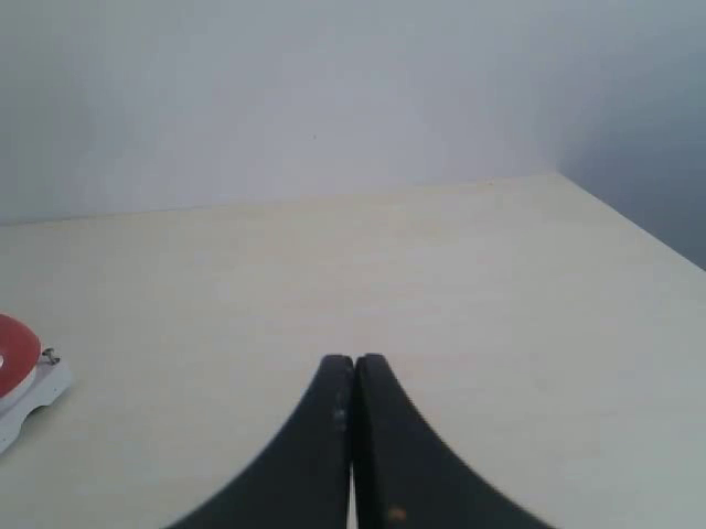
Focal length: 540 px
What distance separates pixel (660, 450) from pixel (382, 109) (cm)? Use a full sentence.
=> distance from pixel (660, 450) to pixel (382, 109) is roughly 45.6 cm
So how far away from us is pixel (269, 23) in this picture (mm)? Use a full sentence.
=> Seen from the camera, pixel (269, 23) lies at a depth of 585 mm.
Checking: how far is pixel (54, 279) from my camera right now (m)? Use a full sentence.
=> From the lens, pixel (54, 279) is about 0.530 m away.
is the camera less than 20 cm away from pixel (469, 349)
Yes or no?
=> no
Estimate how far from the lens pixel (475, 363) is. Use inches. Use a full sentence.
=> The estimated depth of pixel (475, 363) from the camera is 16.3 in.
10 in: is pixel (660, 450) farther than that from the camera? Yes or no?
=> yes
